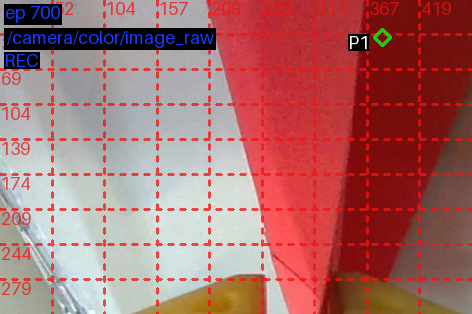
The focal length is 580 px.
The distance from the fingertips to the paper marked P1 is 4.5 centimetres.
